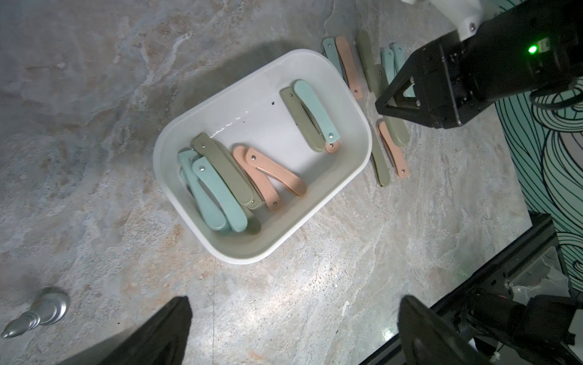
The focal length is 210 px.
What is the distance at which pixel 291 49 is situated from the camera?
33.0 centimetres

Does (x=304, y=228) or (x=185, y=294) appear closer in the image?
(x=185, y=294)

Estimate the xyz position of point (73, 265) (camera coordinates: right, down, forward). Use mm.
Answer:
(-236, 83, 230)

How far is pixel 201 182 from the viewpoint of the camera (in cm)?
25.6

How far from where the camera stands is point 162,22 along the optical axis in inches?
10.90

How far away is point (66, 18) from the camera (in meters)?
0.25

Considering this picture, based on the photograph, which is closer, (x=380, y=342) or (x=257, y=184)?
(x=257, y=184)

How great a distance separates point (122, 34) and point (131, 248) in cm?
24.2

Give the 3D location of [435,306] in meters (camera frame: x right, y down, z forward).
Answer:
(0.255, 0.206, 0.376)

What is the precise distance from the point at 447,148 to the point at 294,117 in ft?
1.05

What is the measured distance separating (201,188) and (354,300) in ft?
0.90

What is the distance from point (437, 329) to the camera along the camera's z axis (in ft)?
0.23

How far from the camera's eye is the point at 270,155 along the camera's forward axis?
0.30 m

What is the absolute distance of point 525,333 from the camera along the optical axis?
30.4 cm

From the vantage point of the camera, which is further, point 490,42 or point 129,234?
point 129,234

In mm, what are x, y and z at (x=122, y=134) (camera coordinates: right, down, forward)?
(-201, -53, 254)

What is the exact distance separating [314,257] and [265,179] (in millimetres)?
130

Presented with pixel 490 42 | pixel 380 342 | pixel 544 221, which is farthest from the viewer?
pixel 544 221

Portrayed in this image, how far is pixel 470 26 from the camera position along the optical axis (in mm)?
173

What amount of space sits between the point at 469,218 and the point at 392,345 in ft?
0.89

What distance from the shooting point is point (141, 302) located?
245 mm

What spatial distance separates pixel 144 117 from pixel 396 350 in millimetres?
488

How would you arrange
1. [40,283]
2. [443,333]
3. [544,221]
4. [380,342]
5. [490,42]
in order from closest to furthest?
[443,333] < [490,42] < [40,283] < [380,342] < [544,221]
